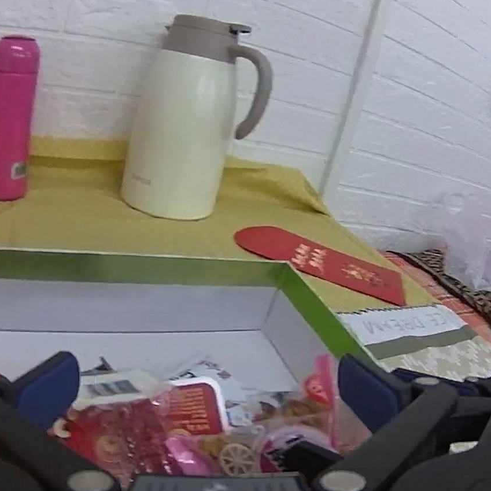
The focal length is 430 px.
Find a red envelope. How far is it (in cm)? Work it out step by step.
Pixel: (321, 264)
Opposite edges: (238, 230), (404, 292)
Size in the image = √((404 - 238)² + (292 - 230)²) = 177 px
Actual size ≈ 23.1 cm
Depth = focal length · actual size / size in the image = 430 · 23.1 / 177 = 56.1 cm
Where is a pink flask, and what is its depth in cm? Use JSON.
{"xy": [9, 117], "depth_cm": 44.6}
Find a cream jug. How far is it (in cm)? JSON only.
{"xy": [188, 122], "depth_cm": 50.9}
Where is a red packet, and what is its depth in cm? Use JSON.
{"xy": [200, 412], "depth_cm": 21.1}
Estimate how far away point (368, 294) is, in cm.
48.3
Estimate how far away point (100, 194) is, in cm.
57.2
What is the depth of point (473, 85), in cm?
81.5
